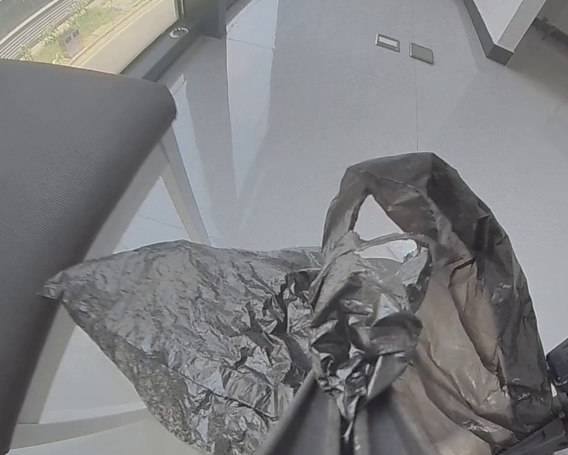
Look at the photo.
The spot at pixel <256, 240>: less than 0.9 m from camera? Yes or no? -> yes
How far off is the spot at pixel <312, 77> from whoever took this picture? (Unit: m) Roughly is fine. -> The depth is 1.01 m.
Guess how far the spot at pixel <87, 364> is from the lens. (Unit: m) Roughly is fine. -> Somewhere near 0.56 m.
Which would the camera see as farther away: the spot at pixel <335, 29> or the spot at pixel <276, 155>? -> That would be the spot at pixel <335, 29>.
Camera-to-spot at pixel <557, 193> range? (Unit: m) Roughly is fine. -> Maybe 0.86 m.
